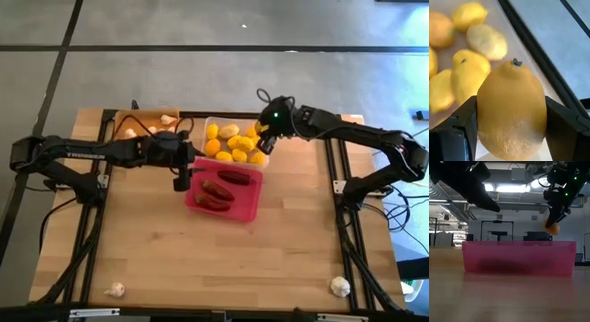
distance from camera to the yellow-orange oval lemon located at column 511, row 109? Round it.
Answer: about 8 cm
How far does the camera sit from pixel column 568, row 126? Round it.
Answer: about 7 cm
Depth to pixel column 505, row 70, please. Round it.
Answer: about 9 cm
Of pixel column 441, row 117 and pixel column 475, row 106, is the latter farther from the camera?
Answer: nope
